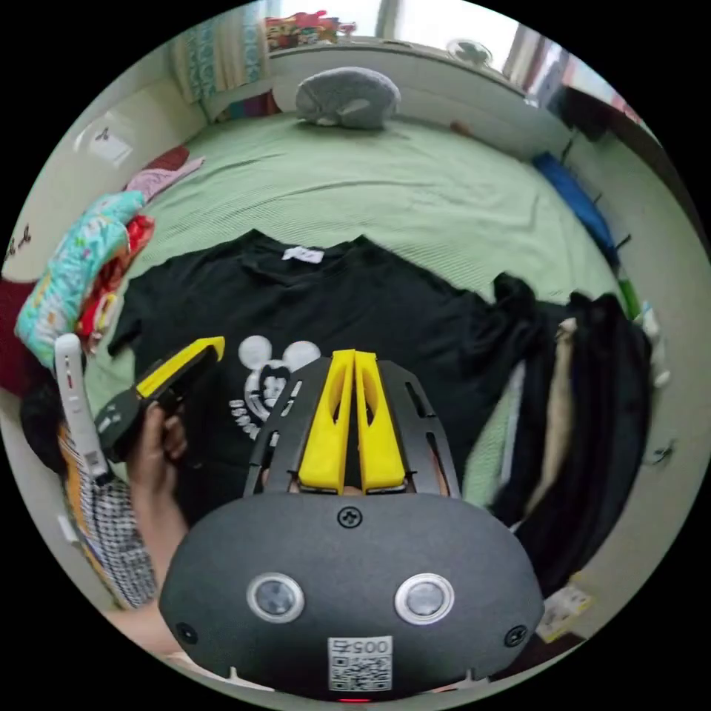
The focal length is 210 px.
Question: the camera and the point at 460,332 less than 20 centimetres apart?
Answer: No

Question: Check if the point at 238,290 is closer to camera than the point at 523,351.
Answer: No

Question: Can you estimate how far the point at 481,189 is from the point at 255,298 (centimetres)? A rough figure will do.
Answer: 75 centimetres

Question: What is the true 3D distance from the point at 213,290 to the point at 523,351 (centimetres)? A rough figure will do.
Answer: 55 centimetres

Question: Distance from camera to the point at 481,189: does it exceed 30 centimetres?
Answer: Yes

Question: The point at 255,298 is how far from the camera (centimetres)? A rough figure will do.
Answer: 32 centimetres

